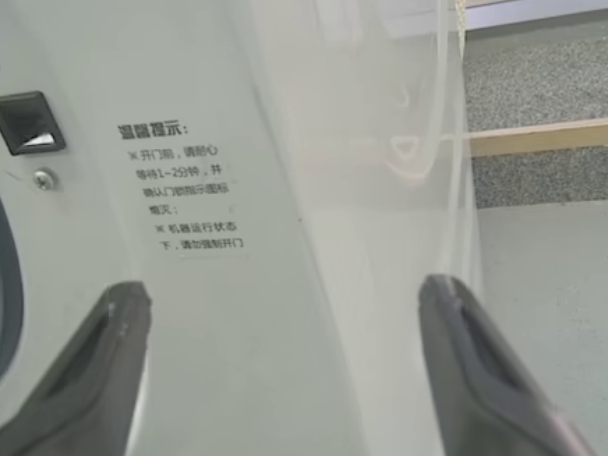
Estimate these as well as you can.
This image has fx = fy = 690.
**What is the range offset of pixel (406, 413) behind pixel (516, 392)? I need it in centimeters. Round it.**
25 cm

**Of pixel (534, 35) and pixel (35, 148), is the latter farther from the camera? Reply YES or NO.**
NO

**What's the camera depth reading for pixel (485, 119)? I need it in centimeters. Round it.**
91 cm

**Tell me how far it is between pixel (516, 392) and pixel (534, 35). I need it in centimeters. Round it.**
108 cm

